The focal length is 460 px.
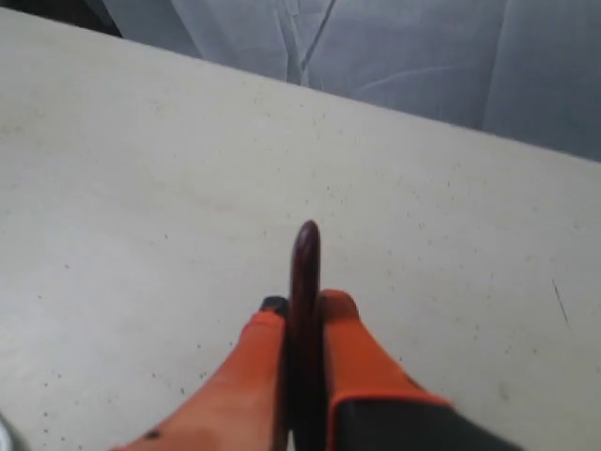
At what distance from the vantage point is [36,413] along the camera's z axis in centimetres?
26.3

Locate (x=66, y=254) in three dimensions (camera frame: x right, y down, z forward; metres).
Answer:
(-0.172, 0.035, 0.345)

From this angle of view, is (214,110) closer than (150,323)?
No

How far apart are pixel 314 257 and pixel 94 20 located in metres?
0.834

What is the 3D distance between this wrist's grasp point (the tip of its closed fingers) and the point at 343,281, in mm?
183

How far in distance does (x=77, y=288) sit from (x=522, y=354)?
283 mm

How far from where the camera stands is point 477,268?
29.6cm

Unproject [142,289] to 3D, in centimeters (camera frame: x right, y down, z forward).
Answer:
(-10.6, 5.6, 31.5)

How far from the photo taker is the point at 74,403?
0.265 m

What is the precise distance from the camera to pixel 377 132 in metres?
0.403

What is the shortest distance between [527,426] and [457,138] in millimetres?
226

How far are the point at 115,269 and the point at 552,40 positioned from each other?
1.349ft

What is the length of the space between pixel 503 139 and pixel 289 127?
181mm

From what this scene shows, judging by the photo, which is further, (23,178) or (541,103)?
(541,103)

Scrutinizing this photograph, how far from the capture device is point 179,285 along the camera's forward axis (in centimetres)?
31.4

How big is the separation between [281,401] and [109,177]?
14.63 inches

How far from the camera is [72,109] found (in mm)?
485

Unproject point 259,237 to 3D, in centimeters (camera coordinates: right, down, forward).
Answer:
(-2.9, 2.2, 33.5)

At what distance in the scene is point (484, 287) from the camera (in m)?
0.286

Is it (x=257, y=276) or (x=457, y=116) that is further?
(x=457, y=116)

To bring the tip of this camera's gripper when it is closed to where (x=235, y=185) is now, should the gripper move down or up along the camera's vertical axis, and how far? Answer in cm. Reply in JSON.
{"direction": "up", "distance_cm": 5.1}

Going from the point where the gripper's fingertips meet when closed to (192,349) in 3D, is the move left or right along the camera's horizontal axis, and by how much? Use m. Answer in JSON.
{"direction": "left", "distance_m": 0.065}

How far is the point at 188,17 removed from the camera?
694 mm

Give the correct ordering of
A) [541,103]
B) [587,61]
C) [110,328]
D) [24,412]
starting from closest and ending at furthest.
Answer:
[24,412]
[110,328]
[587,61]
[541,103]

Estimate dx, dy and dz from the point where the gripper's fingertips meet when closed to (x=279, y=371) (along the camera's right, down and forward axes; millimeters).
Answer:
(-5, -5, -38)

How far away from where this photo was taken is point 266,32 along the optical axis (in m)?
0.616

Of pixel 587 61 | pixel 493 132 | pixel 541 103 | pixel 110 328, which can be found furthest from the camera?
pixel 493 132
